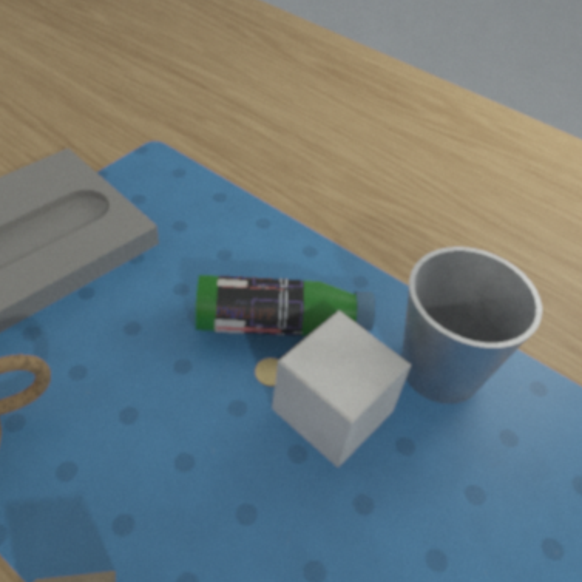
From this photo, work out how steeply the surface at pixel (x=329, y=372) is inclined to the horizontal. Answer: 0°
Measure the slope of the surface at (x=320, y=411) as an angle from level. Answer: 90°
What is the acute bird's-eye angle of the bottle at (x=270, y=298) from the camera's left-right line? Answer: 0°
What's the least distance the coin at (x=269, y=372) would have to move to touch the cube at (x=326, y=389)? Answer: 0.010 meters
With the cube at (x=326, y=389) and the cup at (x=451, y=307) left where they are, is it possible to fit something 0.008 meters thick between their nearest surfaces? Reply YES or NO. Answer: YES
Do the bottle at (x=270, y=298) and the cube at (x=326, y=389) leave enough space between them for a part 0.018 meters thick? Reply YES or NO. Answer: NO
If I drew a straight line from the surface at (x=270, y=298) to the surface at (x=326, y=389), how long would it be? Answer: 0.096 meters
